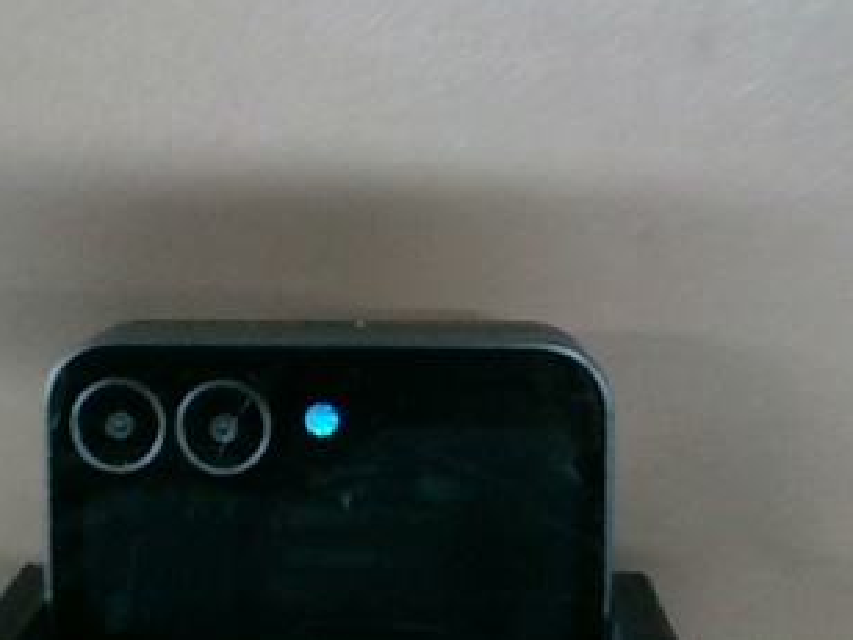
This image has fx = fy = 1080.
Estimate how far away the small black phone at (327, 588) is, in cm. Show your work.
Actual size: about 6.9 cm
Edges: (51, 588), (607, 588)
Size in pixels = 607 - 51 = 556 px
Distance from the camera = focal length * actual size / size in pixels = 1080 * 6.9 / 556 = 13.4 cm
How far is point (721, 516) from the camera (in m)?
0.176
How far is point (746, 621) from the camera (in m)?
0.177
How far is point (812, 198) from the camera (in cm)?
16.9
